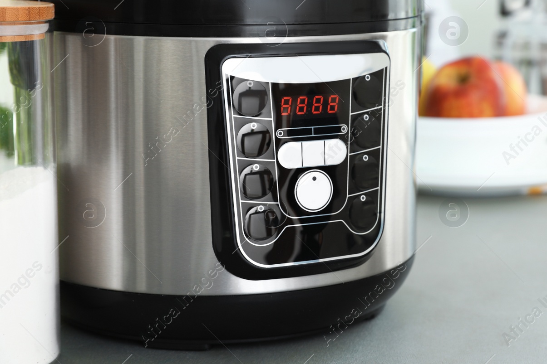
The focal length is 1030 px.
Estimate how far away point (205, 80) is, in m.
0.685
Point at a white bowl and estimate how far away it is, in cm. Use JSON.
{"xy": [483, 140], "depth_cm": 101.2}
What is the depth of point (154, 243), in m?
0.698
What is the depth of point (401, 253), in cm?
75.2
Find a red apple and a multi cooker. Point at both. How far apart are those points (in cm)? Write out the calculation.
Red apple: pixel (465, 90), depth ≈ 105.8 cm
Multi cooker: pixel (229, 128), depth ≈ 69.0 cm
Gap across the image ≈ 19.8 cm
Depth gap = 105.8 - 69.0 = 36.8 cm
Straight-line distance = sqrt(gap across the image^2 + depth gap^2) = sqrt(19.8^2 + 36.8^2) = 41.8 cm
